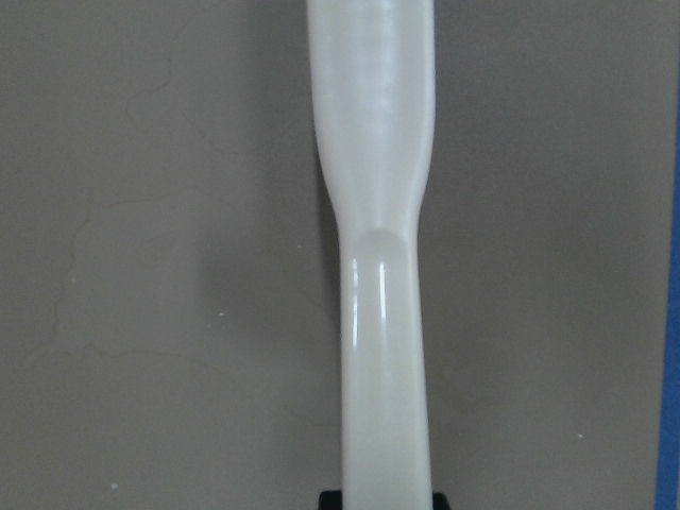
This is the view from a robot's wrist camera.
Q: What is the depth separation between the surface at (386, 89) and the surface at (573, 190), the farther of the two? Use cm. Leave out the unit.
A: 7.3
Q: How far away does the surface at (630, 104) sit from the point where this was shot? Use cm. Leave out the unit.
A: 21.4
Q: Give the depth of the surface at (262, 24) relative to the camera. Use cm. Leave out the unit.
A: 21.7
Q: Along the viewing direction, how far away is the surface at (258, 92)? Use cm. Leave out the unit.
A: 21.9
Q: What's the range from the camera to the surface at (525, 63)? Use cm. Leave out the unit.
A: 21.4
